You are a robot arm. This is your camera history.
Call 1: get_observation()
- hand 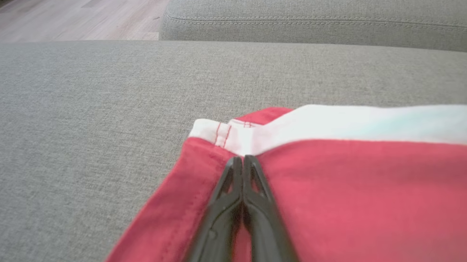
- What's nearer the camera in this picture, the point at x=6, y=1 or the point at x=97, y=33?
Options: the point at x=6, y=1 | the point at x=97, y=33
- the point at x=97, y=33
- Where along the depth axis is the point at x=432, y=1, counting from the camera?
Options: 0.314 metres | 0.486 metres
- 0.314 metres
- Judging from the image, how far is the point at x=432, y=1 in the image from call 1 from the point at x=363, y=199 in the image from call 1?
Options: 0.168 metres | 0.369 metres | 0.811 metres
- 0.369 metres
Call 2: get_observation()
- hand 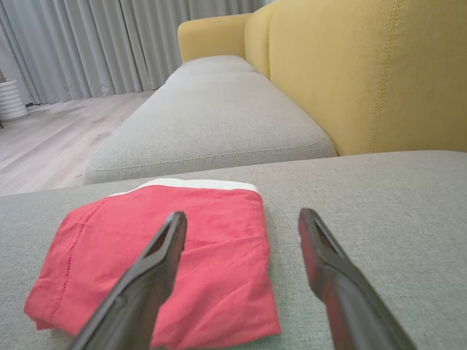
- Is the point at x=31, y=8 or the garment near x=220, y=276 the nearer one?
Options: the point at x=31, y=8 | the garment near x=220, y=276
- the garment near x=220, y=276
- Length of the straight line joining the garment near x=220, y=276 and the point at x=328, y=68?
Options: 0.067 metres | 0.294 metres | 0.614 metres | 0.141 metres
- 0.614 metres
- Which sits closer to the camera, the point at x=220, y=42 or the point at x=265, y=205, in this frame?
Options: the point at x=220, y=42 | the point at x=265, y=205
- the point at x=265, y=205
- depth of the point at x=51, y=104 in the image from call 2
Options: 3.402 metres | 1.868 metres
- 3.402 metres
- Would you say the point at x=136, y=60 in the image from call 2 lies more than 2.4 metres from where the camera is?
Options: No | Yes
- Yes
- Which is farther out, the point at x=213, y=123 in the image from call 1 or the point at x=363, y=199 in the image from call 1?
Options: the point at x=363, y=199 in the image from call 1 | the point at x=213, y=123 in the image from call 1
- the point at x=213, y=123 in the image from call 1
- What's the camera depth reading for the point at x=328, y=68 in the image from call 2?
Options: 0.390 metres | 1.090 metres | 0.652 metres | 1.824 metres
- 0.652 metres
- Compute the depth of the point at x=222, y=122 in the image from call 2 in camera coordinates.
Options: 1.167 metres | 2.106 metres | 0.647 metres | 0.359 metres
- 0.647 metres
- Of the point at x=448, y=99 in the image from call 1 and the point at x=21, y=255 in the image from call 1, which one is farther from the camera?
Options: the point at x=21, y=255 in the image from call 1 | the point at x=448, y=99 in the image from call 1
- the point at x=448, y=99 in the image from call 1
